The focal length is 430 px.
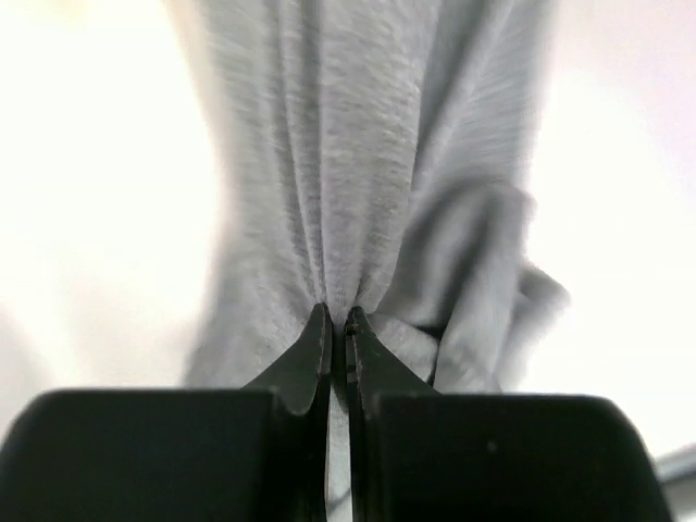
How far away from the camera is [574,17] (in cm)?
19.4

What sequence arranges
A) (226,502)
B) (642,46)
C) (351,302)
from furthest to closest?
(642,46) → (351,302) → (226,502)

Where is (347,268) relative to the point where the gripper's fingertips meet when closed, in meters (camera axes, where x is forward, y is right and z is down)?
(-0.002, 0.001, -0.018)

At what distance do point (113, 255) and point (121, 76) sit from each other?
8.8 centimetres

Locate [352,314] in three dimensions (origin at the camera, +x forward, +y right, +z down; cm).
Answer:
(13.4, 0.1, 1.6)

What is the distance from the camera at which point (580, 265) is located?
21.1 centimetres

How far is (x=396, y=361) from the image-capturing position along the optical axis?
96 millimetres

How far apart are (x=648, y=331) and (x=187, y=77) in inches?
10.33

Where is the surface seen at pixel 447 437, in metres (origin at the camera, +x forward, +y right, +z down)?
(0.032, 0.007, 0.013)

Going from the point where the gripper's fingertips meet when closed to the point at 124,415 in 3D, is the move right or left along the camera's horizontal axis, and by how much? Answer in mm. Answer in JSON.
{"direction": "left", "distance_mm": 16}

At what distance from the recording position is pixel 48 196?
8.35 inches

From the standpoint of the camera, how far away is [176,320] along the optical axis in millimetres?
220

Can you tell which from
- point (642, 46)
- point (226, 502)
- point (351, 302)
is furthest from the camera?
point (642, 46)

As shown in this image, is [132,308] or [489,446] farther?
[132,308]

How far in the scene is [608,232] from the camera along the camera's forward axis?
20.8cm

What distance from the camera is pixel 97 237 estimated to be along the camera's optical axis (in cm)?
21.4

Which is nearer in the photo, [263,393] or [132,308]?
[263,393]

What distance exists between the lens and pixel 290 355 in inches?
3.90

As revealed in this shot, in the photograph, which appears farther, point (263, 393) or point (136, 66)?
point (136, 66)

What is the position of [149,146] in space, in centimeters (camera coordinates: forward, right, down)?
(20.7, -9.9, -5.8)

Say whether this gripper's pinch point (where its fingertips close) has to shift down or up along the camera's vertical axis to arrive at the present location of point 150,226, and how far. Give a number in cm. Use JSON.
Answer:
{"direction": "up", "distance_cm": 3.9}

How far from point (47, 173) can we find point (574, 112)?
261mm

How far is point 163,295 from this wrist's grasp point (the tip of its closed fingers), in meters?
0.117

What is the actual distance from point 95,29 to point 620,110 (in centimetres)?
25.3

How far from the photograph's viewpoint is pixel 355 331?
0.383 feet

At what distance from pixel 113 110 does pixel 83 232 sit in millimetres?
63
